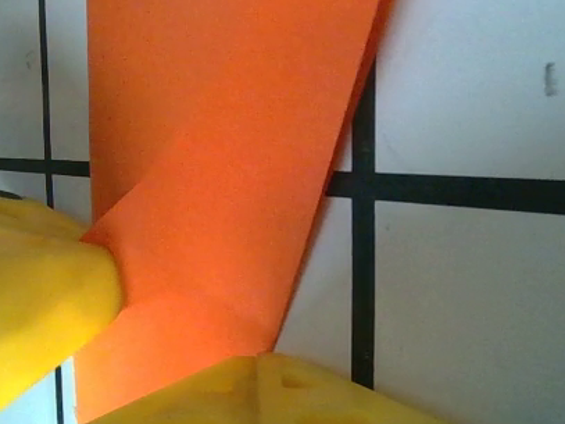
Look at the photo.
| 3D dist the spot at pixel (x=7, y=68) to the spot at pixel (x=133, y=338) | 95 mm. |
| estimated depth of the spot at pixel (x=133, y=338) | 118 mm. |
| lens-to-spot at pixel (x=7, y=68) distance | 157 mm. |
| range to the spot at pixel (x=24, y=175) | 156 mm. |
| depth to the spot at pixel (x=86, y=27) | 126 mm. |
